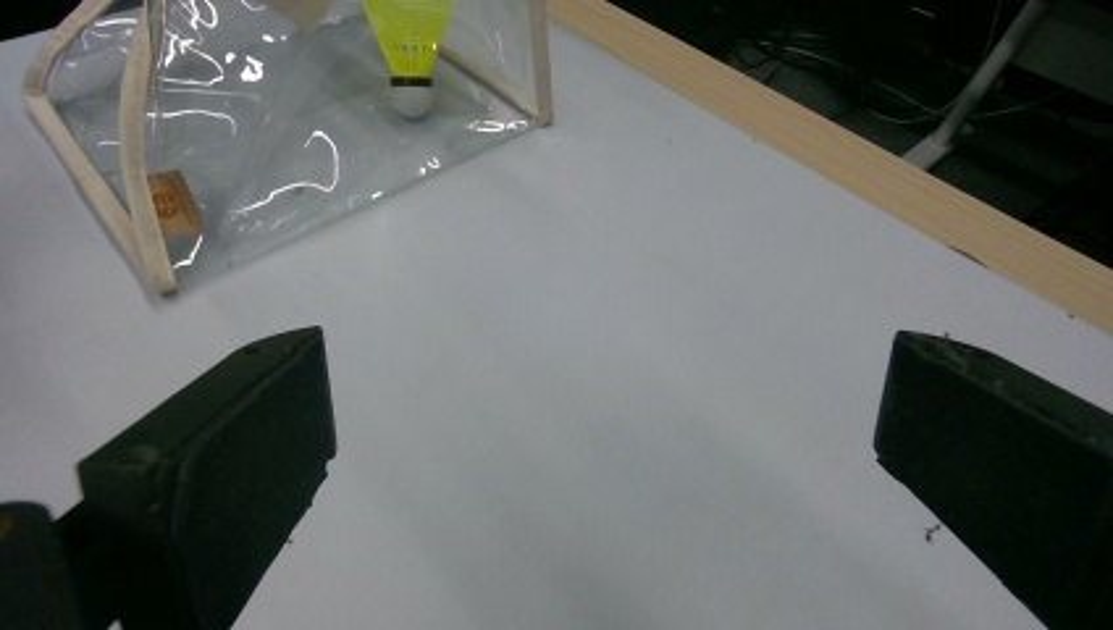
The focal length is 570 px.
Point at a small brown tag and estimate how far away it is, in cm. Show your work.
Pixel: (171, 203)
Edge pixels: (165, 173), (186, 238)
Size in pixels = √((186 - 165)² + (238 - 173)²) = 68 px
Real size ≈ 3.2 cm
Distance = focal length × real size / size in pixels = 570 × 3.2 / 68 = 26.8 cm
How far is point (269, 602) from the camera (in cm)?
20.0
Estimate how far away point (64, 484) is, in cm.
22.1
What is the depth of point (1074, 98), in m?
1.399
